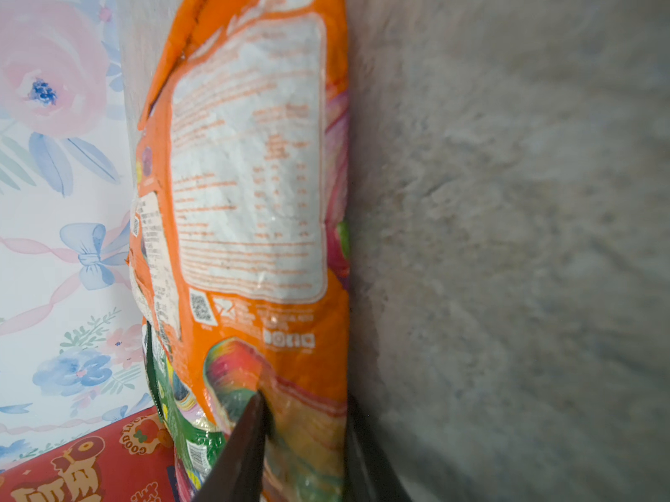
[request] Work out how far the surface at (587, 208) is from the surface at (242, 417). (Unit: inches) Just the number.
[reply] 3.3
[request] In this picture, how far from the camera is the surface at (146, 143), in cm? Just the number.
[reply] 10.5
